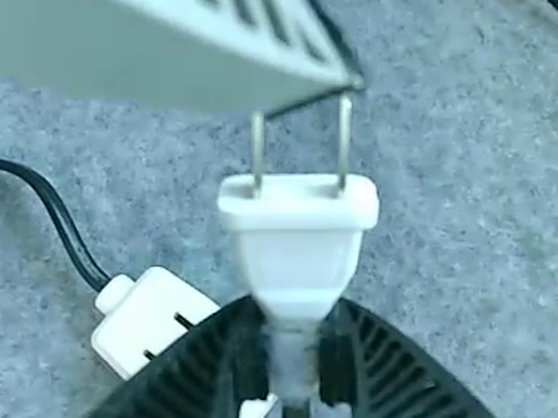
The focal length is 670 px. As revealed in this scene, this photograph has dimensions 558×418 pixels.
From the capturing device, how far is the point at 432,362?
10.6cm

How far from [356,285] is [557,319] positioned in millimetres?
60

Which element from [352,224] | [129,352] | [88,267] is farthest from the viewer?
[88,267]

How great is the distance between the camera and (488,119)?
212mm

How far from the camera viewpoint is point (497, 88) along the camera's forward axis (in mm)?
215

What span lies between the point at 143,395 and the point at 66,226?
0.389 feet

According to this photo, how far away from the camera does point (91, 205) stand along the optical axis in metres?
0.212

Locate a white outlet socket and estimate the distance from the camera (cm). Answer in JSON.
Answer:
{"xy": [156, 320], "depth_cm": 18.2}

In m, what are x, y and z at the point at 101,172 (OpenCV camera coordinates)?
(-0.055, -0.011, 0.215)

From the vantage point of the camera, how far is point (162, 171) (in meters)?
0.214

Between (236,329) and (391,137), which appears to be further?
(391,137)

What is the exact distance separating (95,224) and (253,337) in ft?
0.355

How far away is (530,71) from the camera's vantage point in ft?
0.711

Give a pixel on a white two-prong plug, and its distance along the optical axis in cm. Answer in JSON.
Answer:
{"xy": [299, 229], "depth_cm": 10.5}

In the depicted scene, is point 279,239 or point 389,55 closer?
point 279,239

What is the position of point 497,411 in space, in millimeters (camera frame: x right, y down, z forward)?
(62, 57, 186)

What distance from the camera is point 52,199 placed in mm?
210

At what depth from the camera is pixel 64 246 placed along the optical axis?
0.208m

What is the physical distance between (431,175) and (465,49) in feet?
0.156
